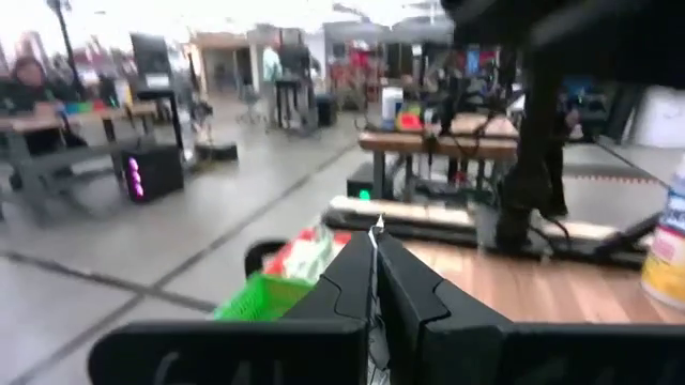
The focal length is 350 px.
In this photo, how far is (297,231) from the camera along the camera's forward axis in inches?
103.27

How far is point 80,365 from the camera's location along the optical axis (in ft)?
4.758

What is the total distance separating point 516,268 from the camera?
0.589 meters

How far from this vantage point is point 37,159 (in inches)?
100.13

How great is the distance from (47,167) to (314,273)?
3.067m

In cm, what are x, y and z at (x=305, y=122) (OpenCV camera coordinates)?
(-65.4, -122.2, 579.8)

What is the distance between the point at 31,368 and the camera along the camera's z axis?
4.730ft

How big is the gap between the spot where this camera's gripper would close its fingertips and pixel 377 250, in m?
0.017

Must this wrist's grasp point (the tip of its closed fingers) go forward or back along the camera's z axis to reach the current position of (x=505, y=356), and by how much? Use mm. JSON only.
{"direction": "back", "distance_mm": 72}

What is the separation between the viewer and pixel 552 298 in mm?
514

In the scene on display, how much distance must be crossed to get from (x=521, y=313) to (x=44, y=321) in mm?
2180

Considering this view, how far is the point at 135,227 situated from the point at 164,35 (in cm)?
221.3

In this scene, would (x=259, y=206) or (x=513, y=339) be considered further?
(x=259, y=206)

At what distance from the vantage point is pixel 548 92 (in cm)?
50.2

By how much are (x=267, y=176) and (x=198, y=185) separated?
2.337 feet

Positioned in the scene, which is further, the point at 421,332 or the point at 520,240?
the point at 520,240

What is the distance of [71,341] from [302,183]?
2.352 metres

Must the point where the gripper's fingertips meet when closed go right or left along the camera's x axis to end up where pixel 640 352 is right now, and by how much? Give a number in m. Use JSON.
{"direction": "right", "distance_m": 0.021}

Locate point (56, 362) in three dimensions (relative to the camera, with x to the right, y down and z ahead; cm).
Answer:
(-123.3, 71.2, 146.7)

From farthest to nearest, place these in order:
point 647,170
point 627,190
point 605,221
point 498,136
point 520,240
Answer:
point 647,170, point 627,190, point 605,221, point 498,136, point 520,240

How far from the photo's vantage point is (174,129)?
157.63 inches

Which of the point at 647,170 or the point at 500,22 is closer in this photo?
the point at 500,22

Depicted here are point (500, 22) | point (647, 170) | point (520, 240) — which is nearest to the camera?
point (500, 22)

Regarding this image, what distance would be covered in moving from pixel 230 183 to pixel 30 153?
5.218ft

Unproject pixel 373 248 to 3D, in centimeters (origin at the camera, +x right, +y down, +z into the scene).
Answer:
(0.8, 1.4, 9.4)

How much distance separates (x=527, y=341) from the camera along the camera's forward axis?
3.5 cm

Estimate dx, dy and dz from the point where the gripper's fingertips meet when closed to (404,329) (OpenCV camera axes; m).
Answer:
(0.002, 0.009, -0.037)
